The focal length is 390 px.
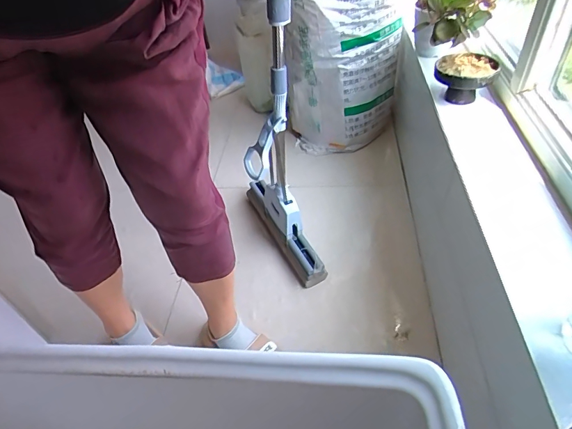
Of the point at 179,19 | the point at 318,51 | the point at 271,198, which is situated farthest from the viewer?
the point at 318,51

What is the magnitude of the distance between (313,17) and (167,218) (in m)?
0.75

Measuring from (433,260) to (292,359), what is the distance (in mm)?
609

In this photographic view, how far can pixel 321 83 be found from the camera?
1197 mm

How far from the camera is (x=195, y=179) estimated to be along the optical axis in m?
0.55

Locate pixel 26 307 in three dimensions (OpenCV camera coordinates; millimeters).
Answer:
(-552, 198, 839)

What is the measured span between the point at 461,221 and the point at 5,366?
668mm

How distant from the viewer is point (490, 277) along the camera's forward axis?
0.56 metres

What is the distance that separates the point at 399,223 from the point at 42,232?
903 millimetres

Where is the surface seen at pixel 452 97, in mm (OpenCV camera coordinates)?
(350, -245, 828)

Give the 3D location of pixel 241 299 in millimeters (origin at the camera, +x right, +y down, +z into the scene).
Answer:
(-108, 208, 960)

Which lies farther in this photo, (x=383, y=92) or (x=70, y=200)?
(x=383, y=92)

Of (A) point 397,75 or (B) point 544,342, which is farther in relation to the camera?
(A) point 397,75

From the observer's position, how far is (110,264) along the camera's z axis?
700 mm

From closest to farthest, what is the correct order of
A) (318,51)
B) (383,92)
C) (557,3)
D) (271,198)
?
(557,3) → (271,198) → (318,51) → (383,92)

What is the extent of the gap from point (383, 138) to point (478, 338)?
2.873 ft

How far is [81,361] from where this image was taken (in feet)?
1.24

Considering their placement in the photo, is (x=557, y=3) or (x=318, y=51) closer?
(x=557, y=3)

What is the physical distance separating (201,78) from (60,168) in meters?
0.21

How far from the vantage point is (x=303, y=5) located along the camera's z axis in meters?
1.04

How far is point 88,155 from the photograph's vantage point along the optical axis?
559mm

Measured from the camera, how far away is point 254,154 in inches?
35.20

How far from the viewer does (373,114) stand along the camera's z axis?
127.0 cm
